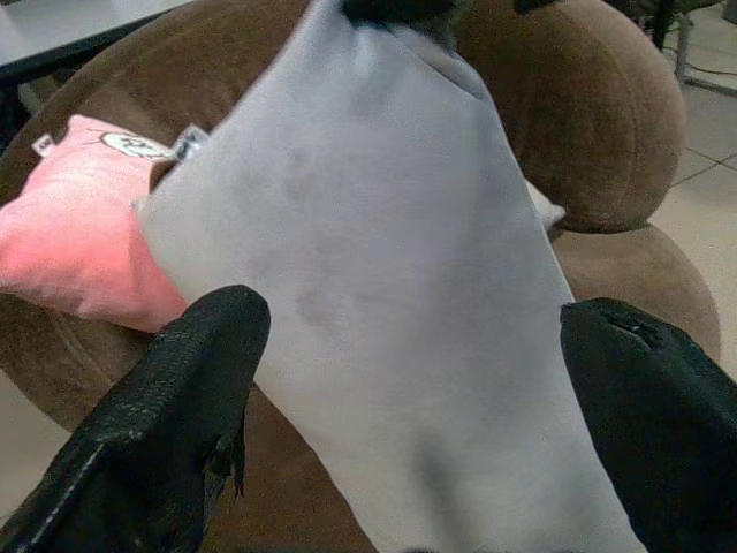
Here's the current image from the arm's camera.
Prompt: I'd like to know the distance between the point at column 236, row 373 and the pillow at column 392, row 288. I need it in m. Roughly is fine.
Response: 0.17 m

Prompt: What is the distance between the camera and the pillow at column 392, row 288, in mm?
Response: 248 mm

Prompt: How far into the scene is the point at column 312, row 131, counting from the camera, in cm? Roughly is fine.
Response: 23 cm

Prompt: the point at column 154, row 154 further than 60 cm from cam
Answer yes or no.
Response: no

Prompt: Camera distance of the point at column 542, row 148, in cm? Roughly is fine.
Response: 61 cm

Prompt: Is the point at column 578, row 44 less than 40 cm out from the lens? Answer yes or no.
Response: no

